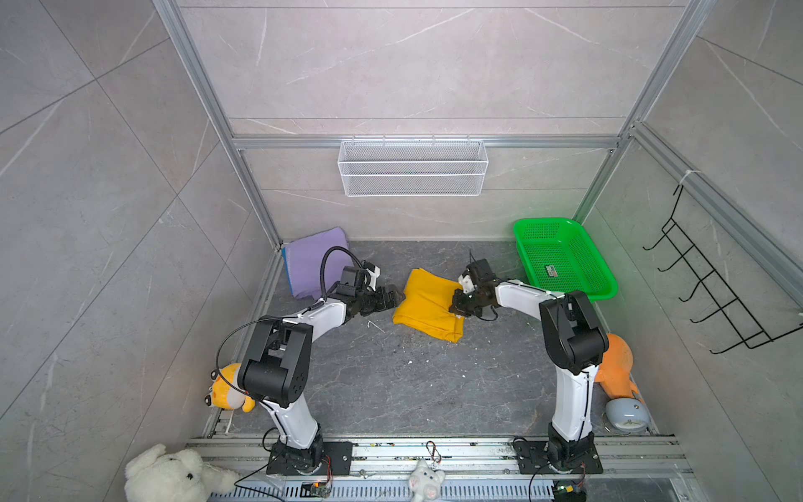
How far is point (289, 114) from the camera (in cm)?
88.4
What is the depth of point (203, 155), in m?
0.829
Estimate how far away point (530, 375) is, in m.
0.892
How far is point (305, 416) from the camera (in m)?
0.613
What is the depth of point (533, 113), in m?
0.885
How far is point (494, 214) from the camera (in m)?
1.173
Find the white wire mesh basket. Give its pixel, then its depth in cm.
(364, 171), 90.0 cm
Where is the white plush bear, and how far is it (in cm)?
(155, 474), 55.7 cm
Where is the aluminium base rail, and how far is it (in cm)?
(372, 458), 76.2 cm
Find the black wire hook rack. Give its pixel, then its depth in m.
(710, 284), 0.696 m
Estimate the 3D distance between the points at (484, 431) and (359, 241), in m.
0.798
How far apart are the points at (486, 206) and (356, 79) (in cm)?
60.9
